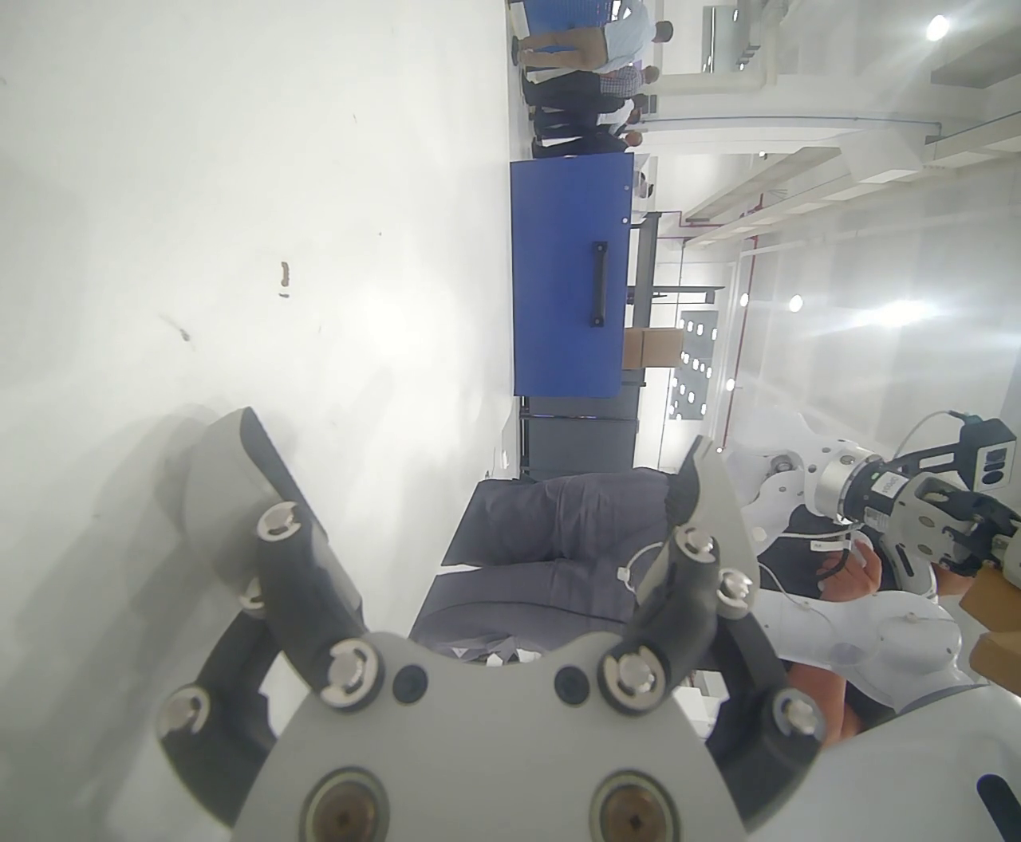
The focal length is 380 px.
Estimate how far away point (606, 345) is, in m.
0.676
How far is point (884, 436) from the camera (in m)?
4.667
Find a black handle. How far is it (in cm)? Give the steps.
Location: (601, 246)
Edges: (597, 326), (601, 241)
Span in pixels = √((601 − 597)² + (326 − 241)²) = 85 px
Actual span ≈ 13.6 cm
Depth = focal length × actual span / span in pixels = 380 × 13.6 / 85 = 60.8 cm
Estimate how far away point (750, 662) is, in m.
0.070
